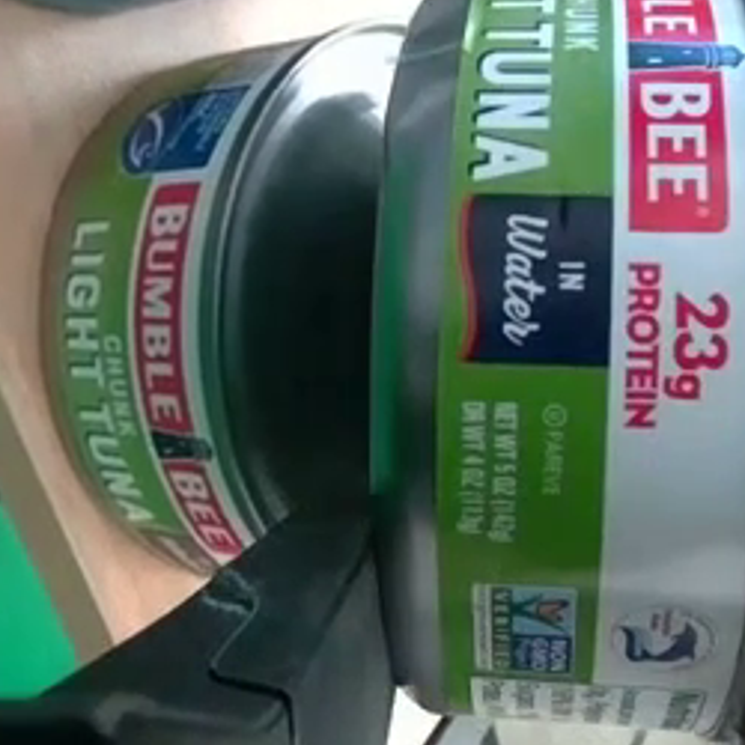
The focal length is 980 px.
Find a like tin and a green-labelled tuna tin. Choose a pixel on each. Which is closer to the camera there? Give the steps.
Like tin: at (198, 371), depth: about 10.9 cm
Green-labelled tuna tin: at (588, 341), depth: about 7.5 cm
Comparison: 7.5 < 10.9
Closer to the camera: green-labelled tuna tin
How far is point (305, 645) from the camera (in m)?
0.064
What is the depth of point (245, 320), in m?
0.109
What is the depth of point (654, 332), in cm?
7.4
